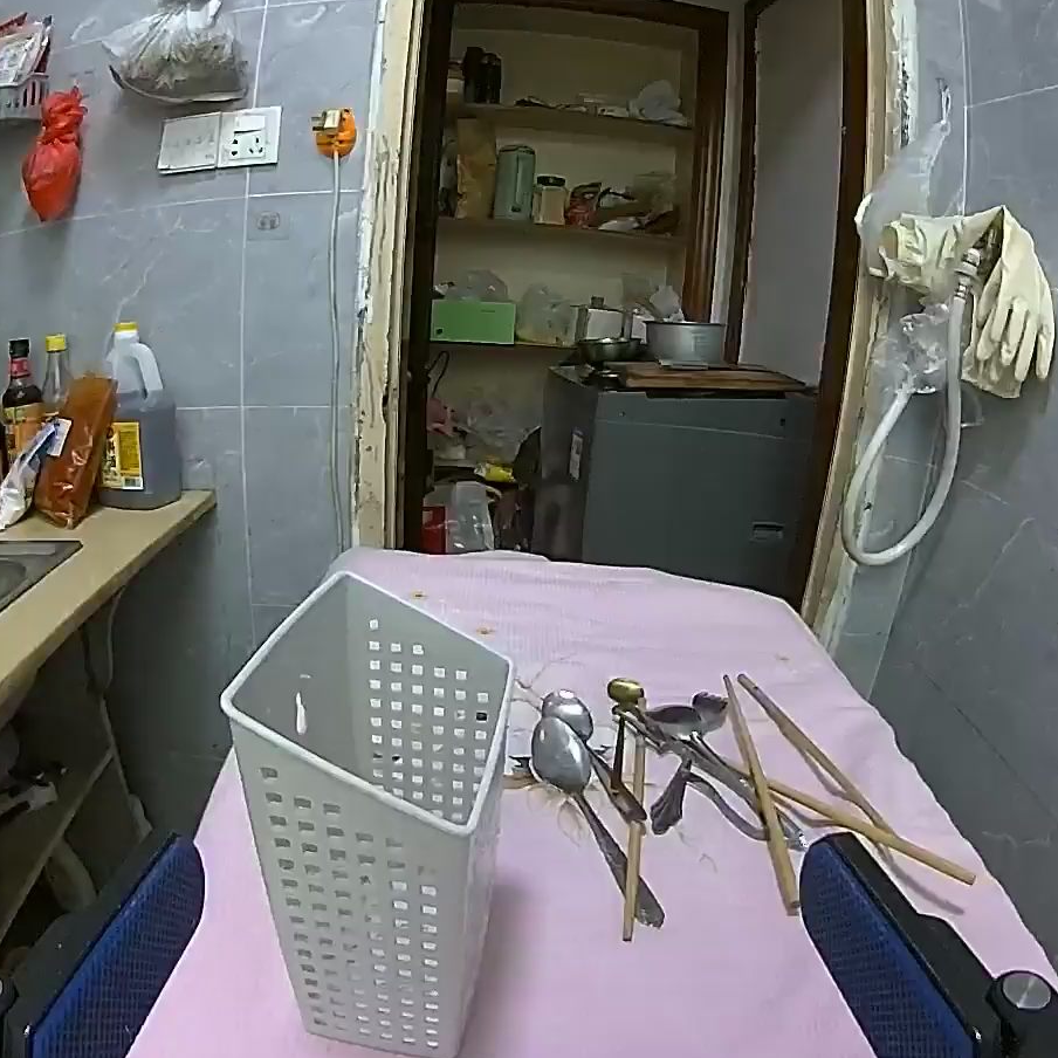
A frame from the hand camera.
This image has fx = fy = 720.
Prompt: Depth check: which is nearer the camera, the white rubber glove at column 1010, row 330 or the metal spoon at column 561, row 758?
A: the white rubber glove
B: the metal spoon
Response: B

